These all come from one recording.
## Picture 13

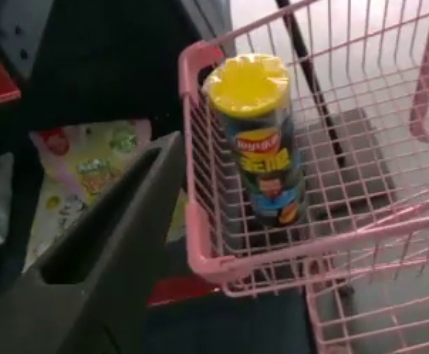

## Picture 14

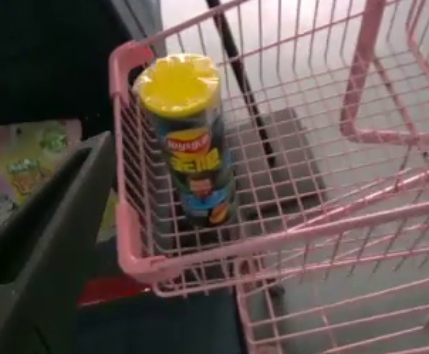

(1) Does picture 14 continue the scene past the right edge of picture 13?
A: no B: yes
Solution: B
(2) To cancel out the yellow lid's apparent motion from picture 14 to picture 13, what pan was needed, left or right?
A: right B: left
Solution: A
